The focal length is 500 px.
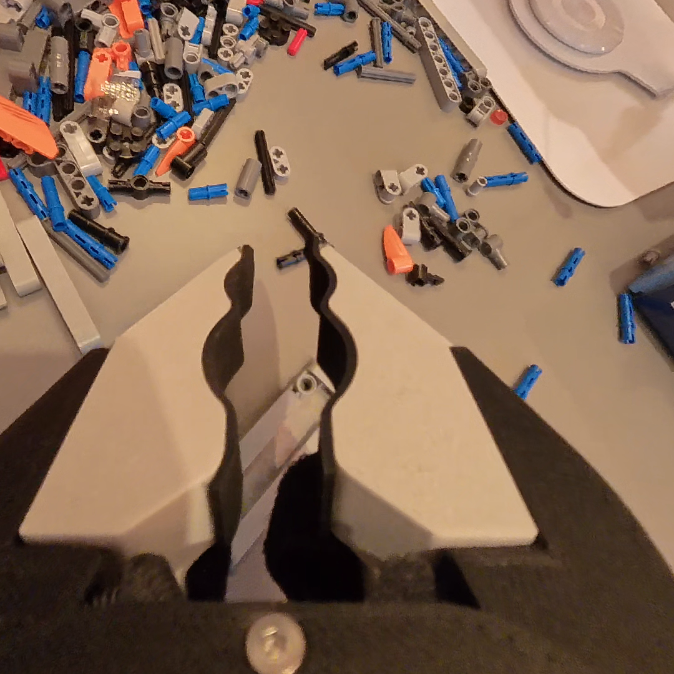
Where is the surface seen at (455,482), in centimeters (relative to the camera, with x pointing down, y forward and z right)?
(2.0, 7.4, 1.5)

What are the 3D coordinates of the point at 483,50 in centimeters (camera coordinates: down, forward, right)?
(-15.9, 27.4, 7.7)

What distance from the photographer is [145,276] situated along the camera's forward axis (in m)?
0.181

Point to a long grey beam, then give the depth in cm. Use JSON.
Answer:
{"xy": [282, 432], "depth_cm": 18.2}

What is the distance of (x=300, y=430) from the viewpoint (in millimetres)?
185

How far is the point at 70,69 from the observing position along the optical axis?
0.612 ft

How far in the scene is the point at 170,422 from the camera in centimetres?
7.7

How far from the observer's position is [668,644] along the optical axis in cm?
6.1

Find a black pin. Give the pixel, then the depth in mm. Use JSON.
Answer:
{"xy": [301, 221], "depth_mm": 204}

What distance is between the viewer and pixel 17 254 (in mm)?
160

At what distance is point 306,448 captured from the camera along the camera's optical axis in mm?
181

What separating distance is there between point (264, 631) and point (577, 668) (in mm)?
30

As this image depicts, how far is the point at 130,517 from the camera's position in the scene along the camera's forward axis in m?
0.064
